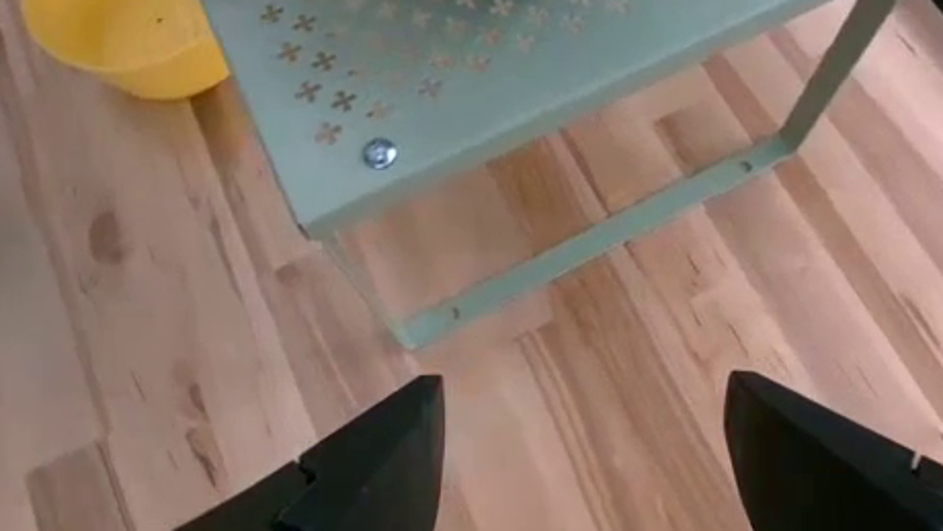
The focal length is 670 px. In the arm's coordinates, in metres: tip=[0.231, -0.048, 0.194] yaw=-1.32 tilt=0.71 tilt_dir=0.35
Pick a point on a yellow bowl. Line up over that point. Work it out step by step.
Yellow bowl: at (115, 19)
Spot straight below the gripper: (587, 480)
Offset right in the picture ≈ -0.271 m
Offset up in the picture ≈ 0.258 m
Picture right, in the arm's axes = (cos(yaw), sin(yaw)) = (cos(-1.32), sin(-1.32)) = (0.248, -0.969)
Picture up, in the arm's axes = (-sin(yaw), cos(yaw)) = (0.969, 0.248)
Move = offset right × picture right + offset up × picture up = -0.271 × (0.248, -0.969) + 0.258 × (0.969, 0.248) = (0.183, 0.327) m
New position = tip + move = (0.231, -0.048) + (0.183, 0.327) = (0.414, 0.279) m
Distance to move = √(0.183² + 0.327²) = 0.375 m
Already lined up (within 0.02 m)? 0.375 ≥ 0.02, so no
